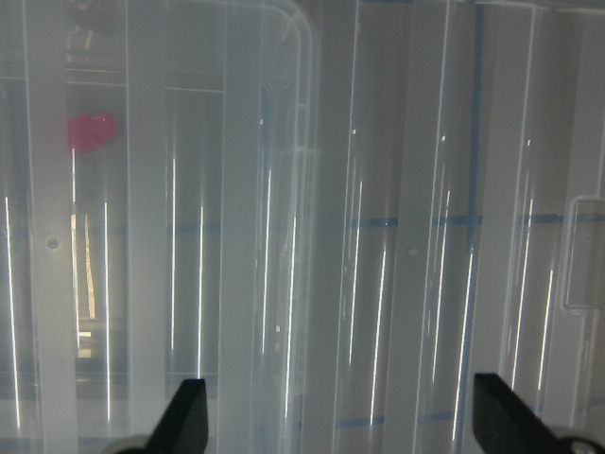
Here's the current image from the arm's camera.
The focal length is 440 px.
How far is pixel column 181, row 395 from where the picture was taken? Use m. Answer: 0.131m
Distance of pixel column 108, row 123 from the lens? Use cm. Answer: 33.1cm
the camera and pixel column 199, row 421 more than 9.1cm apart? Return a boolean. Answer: true
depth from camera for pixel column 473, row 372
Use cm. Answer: 34.7cm
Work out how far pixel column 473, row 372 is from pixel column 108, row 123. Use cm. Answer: 34.1cm
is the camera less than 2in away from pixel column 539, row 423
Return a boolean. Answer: false
